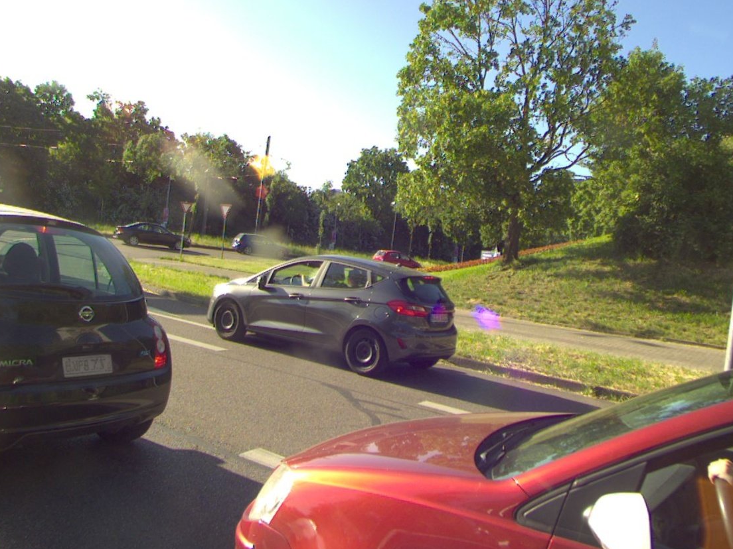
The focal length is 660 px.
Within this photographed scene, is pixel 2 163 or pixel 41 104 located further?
pixel 41 104

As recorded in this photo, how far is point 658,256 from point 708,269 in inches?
68.6

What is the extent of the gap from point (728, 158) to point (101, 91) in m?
69.8

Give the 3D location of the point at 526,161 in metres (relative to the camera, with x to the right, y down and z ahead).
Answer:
(5.17, -3.53, 21.23)

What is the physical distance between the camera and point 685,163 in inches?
801

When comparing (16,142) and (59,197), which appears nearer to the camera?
(16,142)

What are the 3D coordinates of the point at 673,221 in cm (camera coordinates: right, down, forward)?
(979, -165, 2117)

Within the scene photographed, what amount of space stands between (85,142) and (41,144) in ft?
23.9

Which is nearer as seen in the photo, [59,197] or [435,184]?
[435,184]

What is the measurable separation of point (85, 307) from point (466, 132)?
16932 millimetres

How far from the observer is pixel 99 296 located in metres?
4.01

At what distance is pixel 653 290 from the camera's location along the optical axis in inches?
757

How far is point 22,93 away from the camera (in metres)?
70.0

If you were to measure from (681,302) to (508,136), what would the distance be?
748cm

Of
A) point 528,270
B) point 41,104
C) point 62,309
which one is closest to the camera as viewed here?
point 62,309

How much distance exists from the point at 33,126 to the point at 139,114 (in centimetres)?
1480

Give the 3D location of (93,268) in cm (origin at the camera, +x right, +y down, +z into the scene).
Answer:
(-171, -4, 407)

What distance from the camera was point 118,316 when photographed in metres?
4.02

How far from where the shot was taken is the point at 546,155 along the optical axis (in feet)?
79.1

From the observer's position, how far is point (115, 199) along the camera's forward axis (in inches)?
2841

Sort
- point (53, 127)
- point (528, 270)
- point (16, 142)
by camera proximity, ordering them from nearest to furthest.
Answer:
point (528, 270)
point (16, 142)
point (53, 127)

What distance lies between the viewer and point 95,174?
226ft

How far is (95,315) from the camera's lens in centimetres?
392
